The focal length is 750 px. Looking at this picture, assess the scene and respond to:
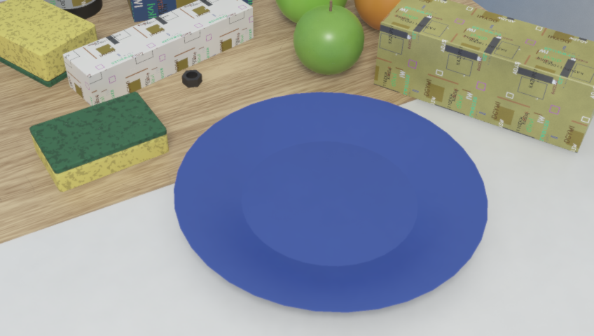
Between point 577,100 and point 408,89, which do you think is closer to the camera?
point 577,100

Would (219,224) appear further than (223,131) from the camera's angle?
No

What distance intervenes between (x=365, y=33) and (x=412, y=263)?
0.315m

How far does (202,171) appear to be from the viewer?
58.4cm

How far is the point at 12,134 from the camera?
2.076 feet

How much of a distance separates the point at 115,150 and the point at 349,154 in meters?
0.188

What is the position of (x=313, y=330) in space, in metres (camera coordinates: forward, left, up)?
(0.496, -0.011, -0.108)

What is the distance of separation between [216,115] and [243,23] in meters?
0.121

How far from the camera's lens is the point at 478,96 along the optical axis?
64.7cm

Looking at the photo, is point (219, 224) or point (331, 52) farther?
point (331, 52)

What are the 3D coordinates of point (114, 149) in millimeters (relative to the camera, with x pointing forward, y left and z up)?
(584, 143, 15)

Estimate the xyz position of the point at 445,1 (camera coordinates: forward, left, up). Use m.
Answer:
(0.680, -0.135, 0.152)

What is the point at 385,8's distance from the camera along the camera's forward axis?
72.0 centimetres

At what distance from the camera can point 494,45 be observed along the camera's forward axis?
628 mm

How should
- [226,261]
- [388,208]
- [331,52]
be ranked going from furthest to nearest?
[331,52] > [388,208] > [226,261]

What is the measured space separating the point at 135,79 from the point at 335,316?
0.986 ft

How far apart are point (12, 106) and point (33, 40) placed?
62 mm

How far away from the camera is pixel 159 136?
23.69 inches

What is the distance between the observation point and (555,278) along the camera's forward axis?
533 mm

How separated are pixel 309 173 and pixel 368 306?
14.6 cm

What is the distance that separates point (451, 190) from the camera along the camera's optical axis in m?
0.577

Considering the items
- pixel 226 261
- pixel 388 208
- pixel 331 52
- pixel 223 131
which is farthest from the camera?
pixel 331 52

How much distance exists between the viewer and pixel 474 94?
647 millimetres
